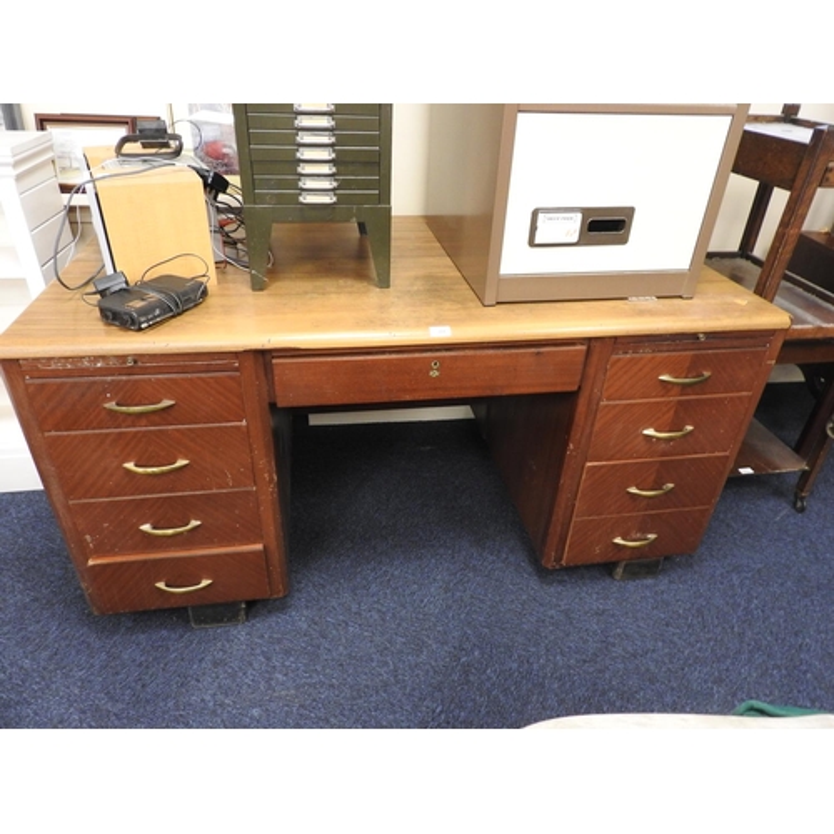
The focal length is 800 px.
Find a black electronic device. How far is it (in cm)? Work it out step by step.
Position in the image: (147, 299)
Endpoints: (99, 304), (207, 294)
Apparent span = √((207 − 99)² + (304 − 294)²) = 108 px
Real span ≈ 20.7 cm
Distance = focal length × real span / apparent span = 800 × 20.7 / 108 = 153.3 cm
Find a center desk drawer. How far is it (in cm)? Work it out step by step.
Position in the image: (426, 374)
Endpoints: (276, 384), (582, 364)
Apparent span = √((582 − 276)² + (384 − 364)²) = 307 px
Real span ≈ 61.5 cm
Distance = focal length × real span / apparent span = 800 × 61.5 / 307 = 160.3 cm
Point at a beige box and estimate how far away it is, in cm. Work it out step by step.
Position in the image: (577, 197)
Endpoints: (427, 204), (724, 187)
Apparent span = √((724 − 427)² + (204 − 187)²) = 297 px
Real span ≈ 60.3 cm
Distance = focal length × real span / apparent span = 800 × 60.3 / 297 = 162.4 cm
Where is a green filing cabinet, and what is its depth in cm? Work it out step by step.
Position in the image: (316, 172)
Endpoints: (237, 145), (389, 199)
Apparent span = √((389 − 237)² + (199 − 145)²) = 161 px
Real span ≈ 31.7 cm
Distance = focal length × real span / apparent span = 800 × 31.7 / 161 = 157.5 cm
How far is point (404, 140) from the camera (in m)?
2.161
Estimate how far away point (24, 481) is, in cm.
222.3
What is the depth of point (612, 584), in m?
2.063
